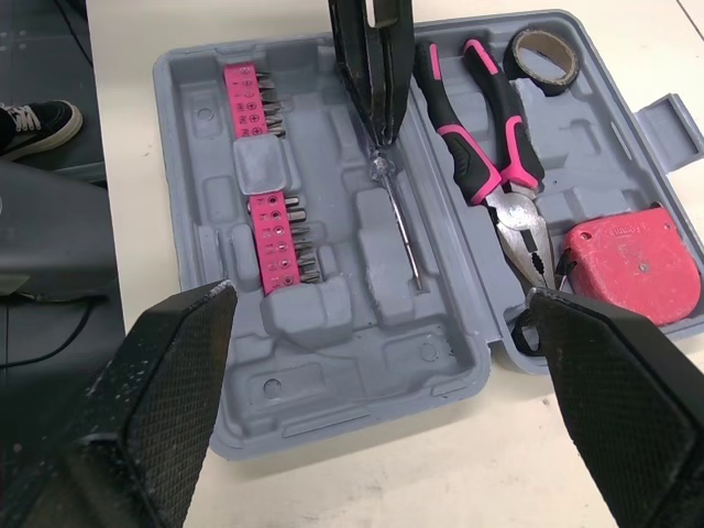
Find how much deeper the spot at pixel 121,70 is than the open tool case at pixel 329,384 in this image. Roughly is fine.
Roughly 2 inches.

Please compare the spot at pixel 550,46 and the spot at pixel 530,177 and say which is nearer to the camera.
The spot at pixel 530,177 is closer.

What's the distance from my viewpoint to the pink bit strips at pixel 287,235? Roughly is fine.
Roughly 8 inches.

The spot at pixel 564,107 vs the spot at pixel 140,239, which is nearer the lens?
The spot at pixel 140,239 is in front.

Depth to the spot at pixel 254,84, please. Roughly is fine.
Roughly 9 inches from the viewpoint.

